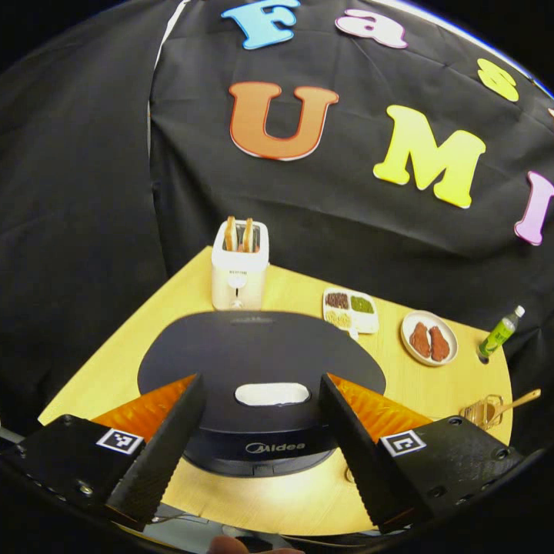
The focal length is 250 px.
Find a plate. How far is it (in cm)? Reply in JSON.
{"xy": [418, 316], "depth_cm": 59.8}
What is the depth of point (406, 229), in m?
0.651
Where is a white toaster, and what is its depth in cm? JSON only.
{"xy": [237, 268], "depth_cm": 45.0}
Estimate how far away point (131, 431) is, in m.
0.072
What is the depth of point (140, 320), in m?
0.473
